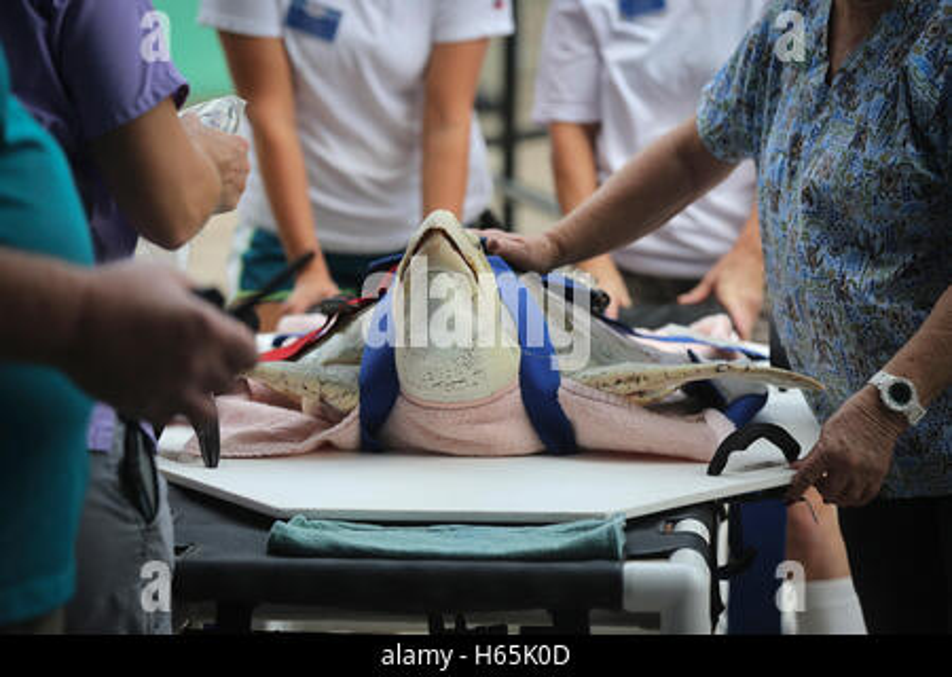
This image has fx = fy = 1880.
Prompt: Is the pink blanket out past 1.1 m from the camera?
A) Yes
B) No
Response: A

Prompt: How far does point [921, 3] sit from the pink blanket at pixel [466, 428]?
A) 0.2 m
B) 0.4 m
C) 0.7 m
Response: C

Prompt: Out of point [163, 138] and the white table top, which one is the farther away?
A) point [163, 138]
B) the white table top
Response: B

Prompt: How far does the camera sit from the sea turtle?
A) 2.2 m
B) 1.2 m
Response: A

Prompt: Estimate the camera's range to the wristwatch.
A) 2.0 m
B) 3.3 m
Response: A

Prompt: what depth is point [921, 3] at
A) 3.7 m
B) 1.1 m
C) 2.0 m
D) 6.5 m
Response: C

